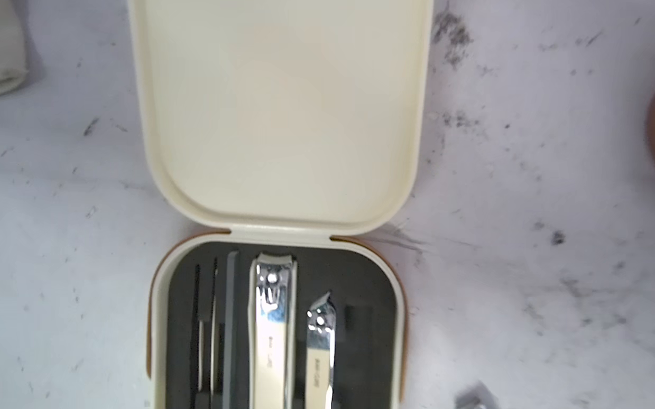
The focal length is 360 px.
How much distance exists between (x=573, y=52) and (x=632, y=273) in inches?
3.86

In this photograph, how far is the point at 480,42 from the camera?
162 millimetres

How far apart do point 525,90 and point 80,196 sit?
211 millimetres

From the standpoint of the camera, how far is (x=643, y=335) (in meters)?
0.153

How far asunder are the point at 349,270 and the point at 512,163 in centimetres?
8.8

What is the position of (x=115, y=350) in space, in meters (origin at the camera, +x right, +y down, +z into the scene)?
(-0.102, 0.066, 0.173)

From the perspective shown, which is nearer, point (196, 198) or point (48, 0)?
point (196, 198)

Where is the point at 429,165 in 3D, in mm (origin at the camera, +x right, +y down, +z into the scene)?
(47, -16, 163)

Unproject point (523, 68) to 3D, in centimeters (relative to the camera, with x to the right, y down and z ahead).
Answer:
(8.9, -5.6, 16.0)

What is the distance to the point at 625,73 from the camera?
0.157m

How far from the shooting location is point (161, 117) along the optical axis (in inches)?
5.82

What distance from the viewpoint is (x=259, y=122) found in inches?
5.74

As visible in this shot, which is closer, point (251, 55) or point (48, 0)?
point (251, 55)

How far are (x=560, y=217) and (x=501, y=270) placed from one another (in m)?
0.035

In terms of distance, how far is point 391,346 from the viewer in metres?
0.148

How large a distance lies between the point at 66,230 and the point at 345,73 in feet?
0.483

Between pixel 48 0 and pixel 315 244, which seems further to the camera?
pixel 48 0

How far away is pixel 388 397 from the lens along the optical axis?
14.8 cm

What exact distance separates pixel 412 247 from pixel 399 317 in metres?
0.033

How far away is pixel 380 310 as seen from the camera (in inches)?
5.89

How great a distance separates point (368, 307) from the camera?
0.151 m
